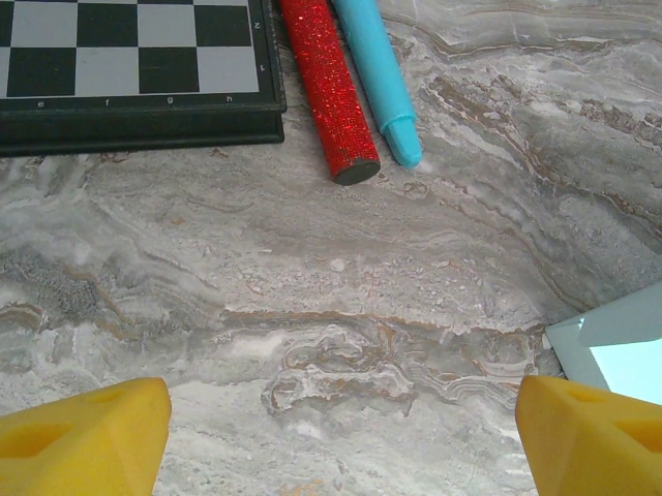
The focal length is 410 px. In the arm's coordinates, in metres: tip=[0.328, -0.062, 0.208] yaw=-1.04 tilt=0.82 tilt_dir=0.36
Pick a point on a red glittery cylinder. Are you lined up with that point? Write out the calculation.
Red glittery cylinder: pixel (353, 159)
Spot straight below the gripper: (291, 399)
Error right in the image ~ 0.035 m
Error up in the image ~ 0.163 m
Image right, in the arm's axes = (cos(yaw), sin(yaw)) = (cos(-1.04), sin(-1.04)) = (0.506, -0.862)
Image up, in the arm's axes = (-sin(yaw), cos(yaw)) = (0.862, 0.506)
Move = error right * image right + error up * image up = 0.035 * (0.506, -0.862) + 0.163 * (0.862, 0.506) = (0.158, 0.052) m
New position = tip + move = (0.328, -0.062) + (0.158, 0.052) = (0.486, -0.010) m
Distance to move = sqrt(0.158**2 + 0.052**2) = 0.166 m
Lined up (within 0.02 m)? 0.166 >= 0.02, so no
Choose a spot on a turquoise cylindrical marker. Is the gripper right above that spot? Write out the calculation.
Turquoise cylindrical marker: pixel (368, 41)
Spot straight below the gripper: (291, 399)
Error right in the image ~ 0.049 m
Error up in the image ~ 0.279 m
Image right, in the arm's axes = (cos(yaw), sin(yaw)) = (cos(-1.04), sin(-1.04)) = (0.506, -0.862)
Image up, in the arm's axes = (-sin(yaw), cos(yaw)) = (0.862, 0.506)
Move = error right * image right + error up * image up = 0.049 * (0.506, -0.862) + 0.279 * (0.862, 0.506) = (0.265, 0.099) m
New position = tip + move = (0.328, -0.062) + (0.265, 0.099) = (0.593, 0.037) m
Distance to move = sqrt(0.265**2 + 0.099**2) = 0.283 m
Lined up (within 0.02 m)? 0.283 >= 0.02, so no
